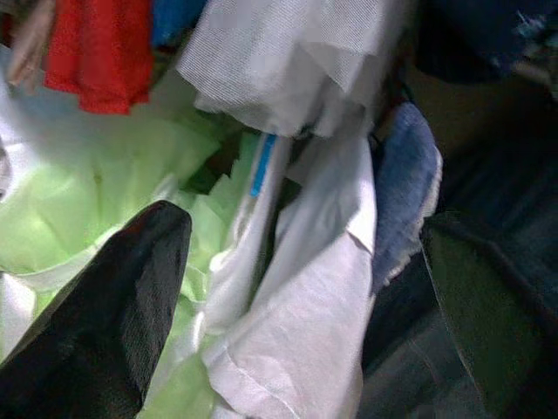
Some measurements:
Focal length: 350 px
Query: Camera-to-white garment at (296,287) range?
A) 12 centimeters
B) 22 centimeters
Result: B
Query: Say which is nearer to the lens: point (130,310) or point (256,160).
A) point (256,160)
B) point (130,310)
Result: B
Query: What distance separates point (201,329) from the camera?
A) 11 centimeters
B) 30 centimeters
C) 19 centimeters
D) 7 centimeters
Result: B
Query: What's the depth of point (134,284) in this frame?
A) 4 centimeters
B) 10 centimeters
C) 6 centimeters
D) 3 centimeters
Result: C
